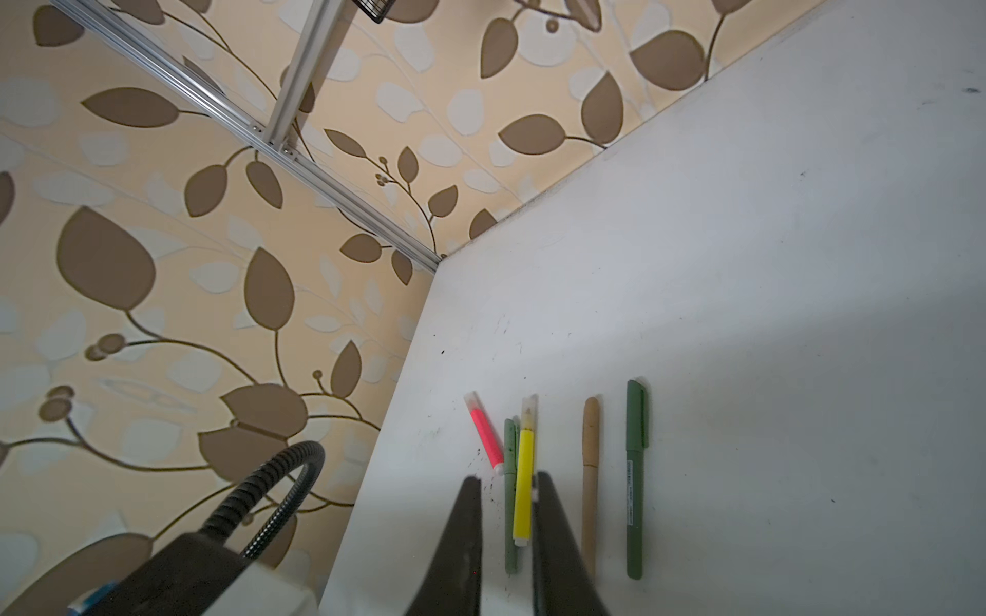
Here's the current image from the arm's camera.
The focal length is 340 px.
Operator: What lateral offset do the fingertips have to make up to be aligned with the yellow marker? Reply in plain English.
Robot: For the fingers to line up with the yellow marker, the hand should shift 25 millimetres to the right.
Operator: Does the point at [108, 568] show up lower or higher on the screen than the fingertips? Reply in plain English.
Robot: In the image, the point at [108, 568] appears lower than the fingertips.
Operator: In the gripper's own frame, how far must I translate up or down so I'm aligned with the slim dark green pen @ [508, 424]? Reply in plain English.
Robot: In gripper coordinates, the vertical correction needed to align with the slim dark green pen @ [508, 424] is 218 millimetres down.
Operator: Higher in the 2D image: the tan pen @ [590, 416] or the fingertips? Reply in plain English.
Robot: The tan pen @ [590, 416] is higher in the 2D image.
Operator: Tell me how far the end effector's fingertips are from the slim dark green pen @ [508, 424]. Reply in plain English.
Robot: Distance from the fingertips to the slim dark green pen @ [508, 424]: 329 millimetres.
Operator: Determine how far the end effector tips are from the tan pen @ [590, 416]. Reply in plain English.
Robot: The tan pen @ [590, 416] is located 257 millimetres from the end effector's fingertips.
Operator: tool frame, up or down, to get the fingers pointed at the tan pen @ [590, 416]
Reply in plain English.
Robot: To aim directly at the tan pen @ [590, 416], the end effector must shift, in its own frame, down.
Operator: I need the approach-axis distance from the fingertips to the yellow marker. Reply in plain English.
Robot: The approach depth from the fingertips to the yellow marker is about 201 millimetres.
